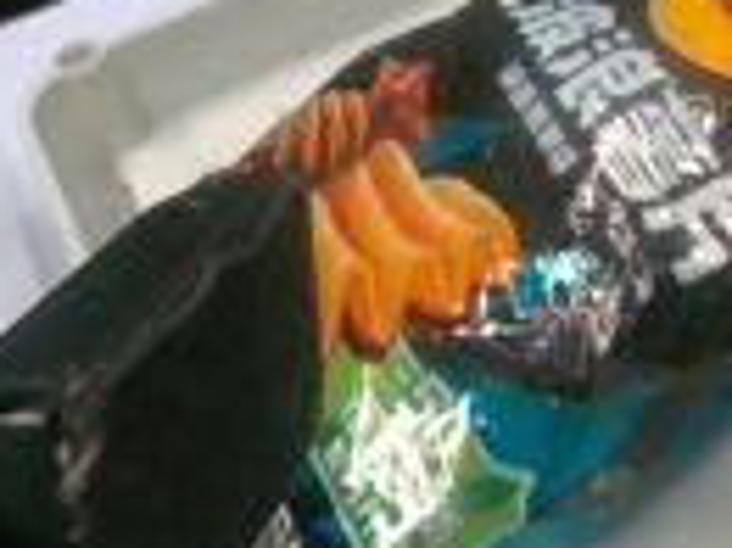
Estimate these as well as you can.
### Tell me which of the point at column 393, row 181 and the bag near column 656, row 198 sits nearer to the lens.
bag near column 656, row 198

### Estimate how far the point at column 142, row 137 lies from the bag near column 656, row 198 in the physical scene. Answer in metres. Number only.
0.228

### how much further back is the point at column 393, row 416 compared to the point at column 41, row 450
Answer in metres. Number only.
0.192

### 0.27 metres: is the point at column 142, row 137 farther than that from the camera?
yes

